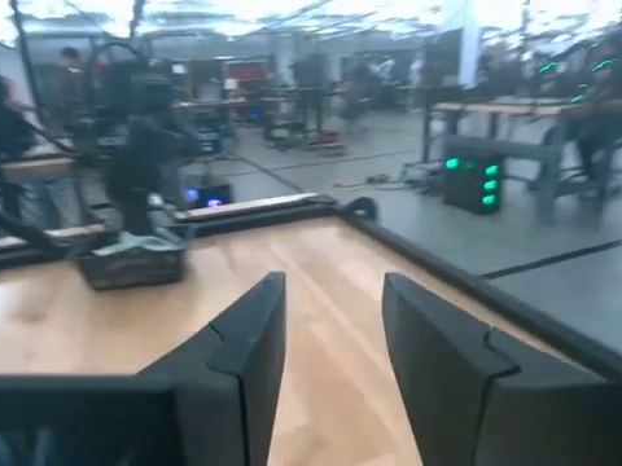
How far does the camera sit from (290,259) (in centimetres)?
63.3

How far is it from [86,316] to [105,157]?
0.204m

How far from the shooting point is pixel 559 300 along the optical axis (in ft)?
7.263

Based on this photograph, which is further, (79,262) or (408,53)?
(408,53)

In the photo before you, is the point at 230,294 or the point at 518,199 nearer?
the point at 230,294

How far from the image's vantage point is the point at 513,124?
3664 mm

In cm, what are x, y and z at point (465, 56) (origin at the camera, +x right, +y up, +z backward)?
(138.3, 158.7, -382.6)

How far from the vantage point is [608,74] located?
3235mm

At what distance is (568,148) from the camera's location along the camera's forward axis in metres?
3.298

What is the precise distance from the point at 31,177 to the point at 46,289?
184.9cm

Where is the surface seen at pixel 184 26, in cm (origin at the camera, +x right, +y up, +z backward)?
(-130.0, 211.9, -422.5)

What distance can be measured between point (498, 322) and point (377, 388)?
0.173m

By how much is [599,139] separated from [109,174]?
3702 millimetres

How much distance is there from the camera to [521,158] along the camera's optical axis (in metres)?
3.346

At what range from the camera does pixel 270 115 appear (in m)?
4.714

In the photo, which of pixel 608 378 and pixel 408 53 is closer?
pixel 608 378

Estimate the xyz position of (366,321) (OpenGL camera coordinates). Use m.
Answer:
(0.059, -0.097, -0.466)

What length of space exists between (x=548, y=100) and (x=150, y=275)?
140.06 inches

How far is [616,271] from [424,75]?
8.336ft

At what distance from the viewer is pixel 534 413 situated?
0.053 metres

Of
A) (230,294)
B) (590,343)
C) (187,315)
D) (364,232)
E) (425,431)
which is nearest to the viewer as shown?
(425,431)

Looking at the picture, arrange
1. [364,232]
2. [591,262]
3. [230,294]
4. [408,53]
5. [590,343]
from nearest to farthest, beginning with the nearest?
[590,343]
[230,294]
[364,232]
[591,262]
[408,53]

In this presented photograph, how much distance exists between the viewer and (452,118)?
160.97 inches
